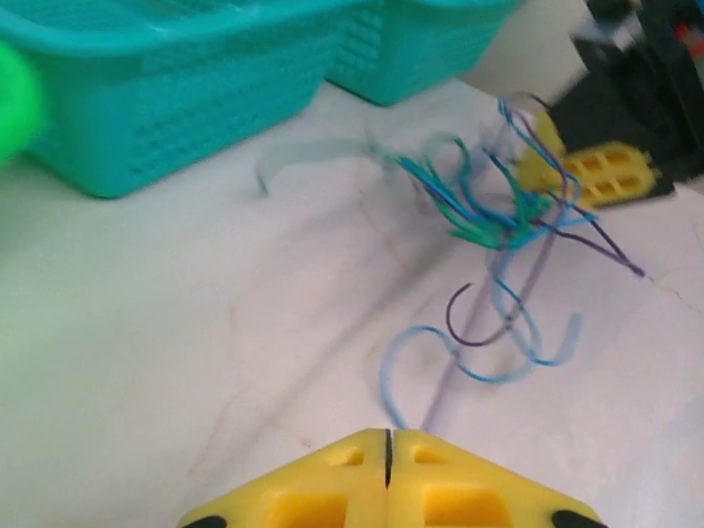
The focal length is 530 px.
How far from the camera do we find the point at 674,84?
0.677ft

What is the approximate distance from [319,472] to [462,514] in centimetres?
2.1

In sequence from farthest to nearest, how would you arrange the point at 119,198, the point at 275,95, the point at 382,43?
1. the point at 382,43
2. the point at 275,95
3. the point at 119,198

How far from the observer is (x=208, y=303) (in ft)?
0.832

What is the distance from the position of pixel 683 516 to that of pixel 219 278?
9.36 inches

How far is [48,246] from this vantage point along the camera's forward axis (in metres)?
0.261

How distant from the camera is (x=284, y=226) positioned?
0.310 meters

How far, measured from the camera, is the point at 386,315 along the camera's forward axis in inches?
10.69

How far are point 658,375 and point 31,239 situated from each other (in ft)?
1.091

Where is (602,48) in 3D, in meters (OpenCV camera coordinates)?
(0.140, -0.121, 0.284)

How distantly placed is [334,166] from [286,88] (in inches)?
2.39

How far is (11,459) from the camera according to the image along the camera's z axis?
0.184 meters

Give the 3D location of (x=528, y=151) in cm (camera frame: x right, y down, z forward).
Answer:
(9.2, -5.9, 26.9)

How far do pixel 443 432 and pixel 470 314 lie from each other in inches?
3.14

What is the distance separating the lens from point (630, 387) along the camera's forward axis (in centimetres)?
26.7

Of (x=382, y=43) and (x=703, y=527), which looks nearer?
(x=703, y=527)

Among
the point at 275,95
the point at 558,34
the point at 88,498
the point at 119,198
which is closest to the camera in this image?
the point at 88,498

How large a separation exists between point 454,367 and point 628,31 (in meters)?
0.198

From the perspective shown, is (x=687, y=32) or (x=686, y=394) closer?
(x=687, y=32)

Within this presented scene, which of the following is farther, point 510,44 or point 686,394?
point 510,44

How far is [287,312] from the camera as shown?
0.850 ft

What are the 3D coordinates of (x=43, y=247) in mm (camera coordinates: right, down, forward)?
(-149, -8, 259)

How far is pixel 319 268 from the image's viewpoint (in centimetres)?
28.8
